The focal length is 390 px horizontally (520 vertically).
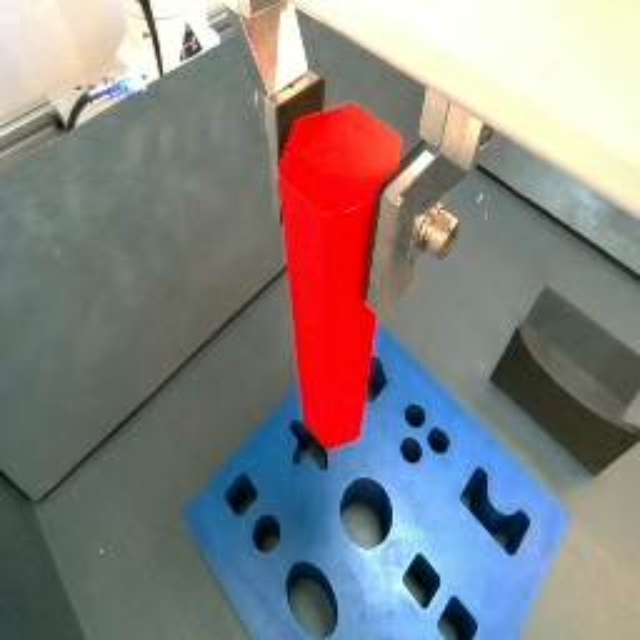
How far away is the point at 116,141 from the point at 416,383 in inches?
13.78

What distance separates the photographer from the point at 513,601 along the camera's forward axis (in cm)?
29.4

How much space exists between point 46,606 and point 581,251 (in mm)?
663

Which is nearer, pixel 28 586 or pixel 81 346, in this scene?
pixel 28 586

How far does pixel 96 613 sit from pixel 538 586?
0.365 meters

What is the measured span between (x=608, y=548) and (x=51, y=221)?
567mm

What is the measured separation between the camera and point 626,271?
50.8 cm

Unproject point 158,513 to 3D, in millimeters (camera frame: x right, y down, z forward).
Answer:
(-147, 137, 373)

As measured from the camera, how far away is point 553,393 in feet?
1.242

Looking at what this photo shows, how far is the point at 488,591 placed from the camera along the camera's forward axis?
29.7 centimetres

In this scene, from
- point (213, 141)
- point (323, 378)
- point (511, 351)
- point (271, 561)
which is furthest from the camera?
point (213, 141)

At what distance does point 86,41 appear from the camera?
0.670 meters

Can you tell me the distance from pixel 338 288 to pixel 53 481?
376 millimetres

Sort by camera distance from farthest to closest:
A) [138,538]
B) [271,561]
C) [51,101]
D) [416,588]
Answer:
[51,101] → [138,538] → [416,588] → [271,561]

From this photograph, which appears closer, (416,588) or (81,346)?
(416,588)

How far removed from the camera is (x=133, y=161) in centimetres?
40.3

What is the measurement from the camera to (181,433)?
1.345ft

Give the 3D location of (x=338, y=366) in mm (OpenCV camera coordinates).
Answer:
(12, 15, 178)

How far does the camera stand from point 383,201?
115 millimetres

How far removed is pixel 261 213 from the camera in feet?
1.579

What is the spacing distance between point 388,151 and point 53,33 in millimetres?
746

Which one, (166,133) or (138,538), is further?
(166,133)

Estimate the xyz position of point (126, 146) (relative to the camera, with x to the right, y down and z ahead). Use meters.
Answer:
(-0.191, -0.136, 0.398)
